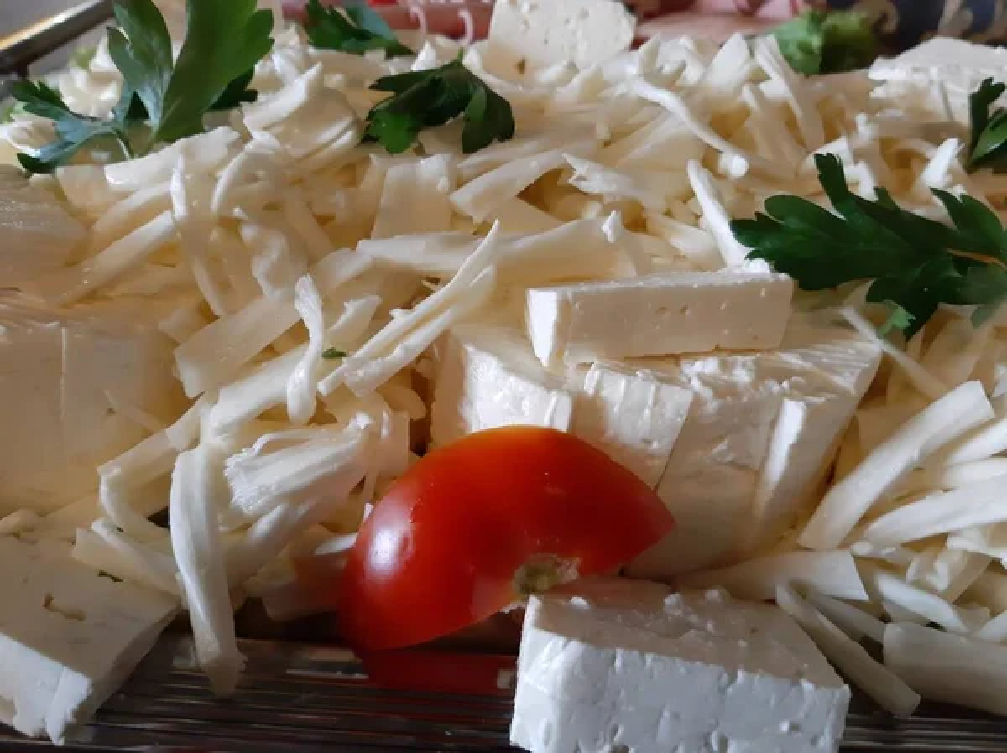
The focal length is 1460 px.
**How far is the red tomato half at (490, 534) from the green herb sprig at (438, 108)? (in inches) Roughly is fine. Digits only.**
5

**How long is the cheese cube at (660, 314), as best you can tell? (in inches) Roughly is fine. Digits only.**
2

**Looking at this picture, how long is the red tomato half? (in inches) Roughly is fine. Digits only.**
2

